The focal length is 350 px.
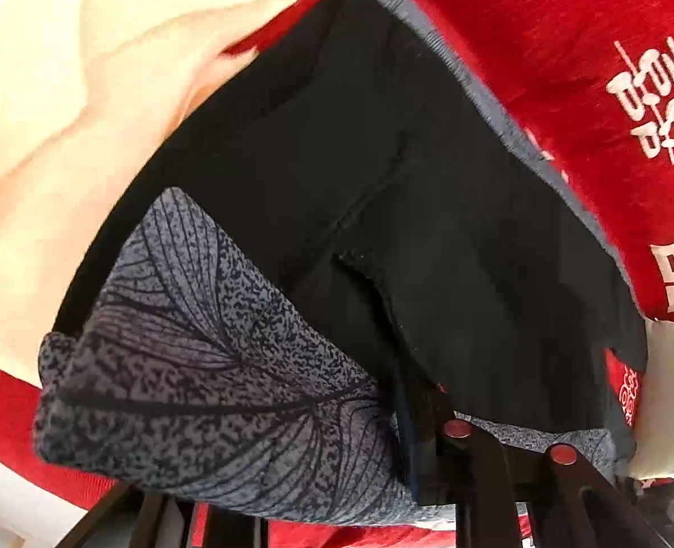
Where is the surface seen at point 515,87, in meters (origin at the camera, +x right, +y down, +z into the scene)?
(0.184, -0.198, 0.296)

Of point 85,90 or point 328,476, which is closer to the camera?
point 328,476

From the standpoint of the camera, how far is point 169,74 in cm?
13.9

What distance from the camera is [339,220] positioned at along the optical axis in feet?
0.47

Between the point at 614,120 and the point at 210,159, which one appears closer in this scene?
the point at 210,159

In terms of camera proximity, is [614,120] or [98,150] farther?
[614,120]

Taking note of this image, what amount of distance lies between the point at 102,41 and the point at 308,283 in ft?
0.54

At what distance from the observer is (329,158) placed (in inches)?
5.74

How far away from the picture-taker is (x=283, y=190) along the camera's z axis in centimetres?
13.3

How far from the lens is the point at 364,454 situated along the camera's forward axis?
0.08 m

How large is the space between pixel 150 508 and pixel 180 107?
0.16 meters

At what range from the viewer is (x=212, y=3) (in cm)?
15.0

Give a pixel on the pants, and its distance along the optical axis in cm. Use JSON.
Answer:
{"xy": [360, 202], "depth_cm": 15.0}

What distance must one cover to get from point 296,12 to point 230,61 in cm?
6.9

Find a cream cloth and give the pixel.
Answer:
[66,111]

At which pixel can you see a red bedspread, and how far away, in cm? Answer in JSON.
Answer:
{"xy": [614, 26], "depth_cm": 18.4}

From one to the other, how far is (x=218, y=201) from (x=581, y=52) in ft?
1.14

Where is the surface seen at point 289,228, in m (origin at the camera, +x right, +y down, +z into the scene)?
(-0.018, -0.017, 0.131)

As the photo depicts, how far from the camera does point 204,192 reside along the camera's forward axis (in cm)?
11.8

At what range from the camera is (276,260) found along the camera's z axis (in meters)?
0.13
